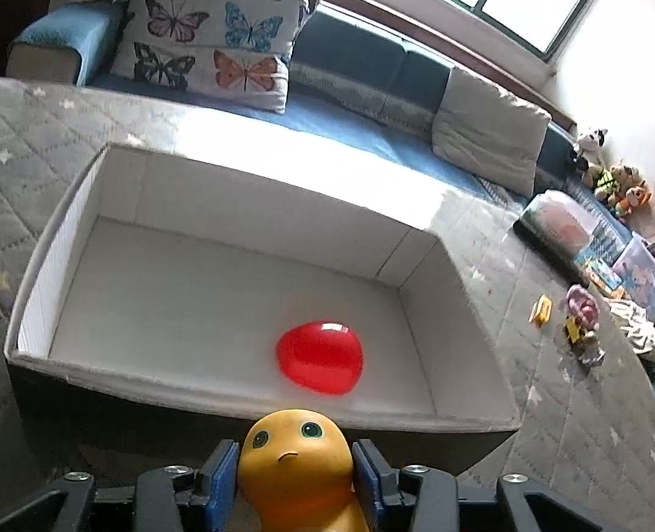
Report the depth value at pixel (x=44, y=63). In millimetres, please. 916 mm
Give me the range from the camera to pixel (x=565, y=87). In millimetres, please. 2525 mm
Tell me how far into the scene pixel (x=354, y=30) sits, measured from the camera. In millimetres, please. 1693 mm
